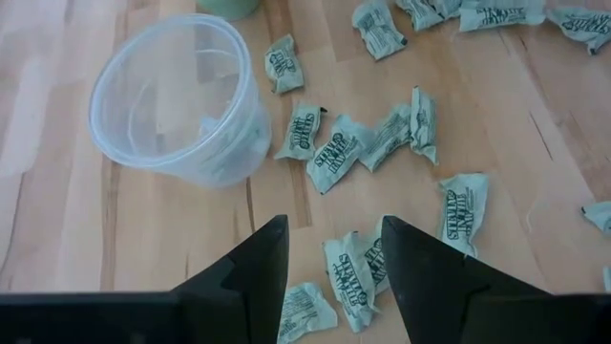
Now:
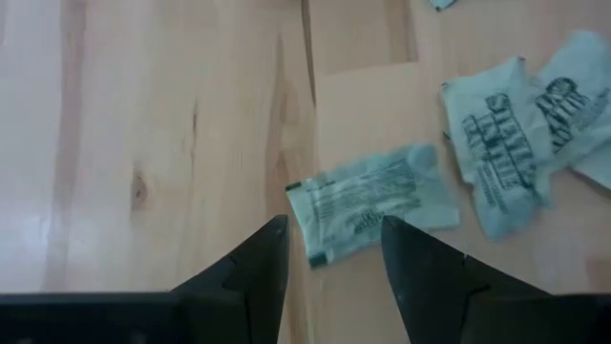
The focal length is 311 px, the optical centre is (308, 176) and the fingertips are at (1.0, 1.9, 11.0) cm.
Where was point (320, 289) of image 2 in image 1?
out of view
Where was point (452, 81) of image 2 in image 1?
[326, 242]
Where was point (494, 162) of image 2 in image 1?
[346, 291]
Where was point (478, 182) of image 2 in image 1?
[342, 301]
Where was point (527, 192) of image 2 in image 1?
[363, 307]
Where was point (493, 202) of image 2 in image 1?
[348, 312]
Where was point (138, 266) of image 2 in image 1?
out of view
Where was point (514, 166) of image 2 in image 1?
[355, 293]
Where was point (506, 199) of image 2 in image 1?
[354, 310]
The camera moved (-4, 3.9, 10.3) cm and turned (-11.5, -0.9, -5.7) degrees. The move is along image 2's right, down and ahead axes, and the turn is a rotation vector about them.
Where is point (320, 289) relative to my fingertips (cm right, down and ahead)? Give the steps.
In image 1: out of view, so can't triangulate
Estimated depth ≈ 11.7 cm
Right of the camera = (x − centre x) × depth ÷ focal length = (320 − 308) × 11.7 ÷ 311 = 0.5 cm
Down from the camera = (y − centre y) × depth ÷ focal length = (289 − 176) × 11.7 ÷ 311 = 4.3 cm
Offset = (right, down, depth) − fingertips = (0.5, 4.3, 11.7) − (1.0, 1.9, 11.0) = (-0.5, 2.4, 0.7) cm
Would closing now pinch that exact spot? no
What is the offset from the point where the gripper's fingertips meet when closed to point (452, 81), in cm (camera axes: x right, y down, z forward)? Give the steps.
In image 1: (326, 242)
Lens distortion: small
Corrected for the turn = (326, 242) rotated by (11.5, 0.9, 5.7) degrees = (327, 180)
Shift in x = 327 − 452 = -125 px
Pixels from centre = 327 − 308 = 19 px
Depth = (focal length × move right − pixels from centre × move ahead) ÷ shift = (311 × (-4) − 19 × 10.3) ÷ (-125) = (-1244 − 195.7) ÷ (-125) = -1439.7 ÷ (-125) = 11.5 cm
Right of the camera = (x − centre x) × depth ÷ focal length = (452 − 308) × 11.5 ÷ 311 = 5.3 cm
Down from the camera = (y − centre y) × depth ÷ focal length = (81 − 176) × 11.5 ÷ 311 = -3.5 cm
Offset = (right, down, depth) − fingertips = (5.3, -3.5, 11.5) − (1.0, 1.9, 11.0) = (4.3, -5.4, 0.5) cm
Would closing now pinch that exact spot? no
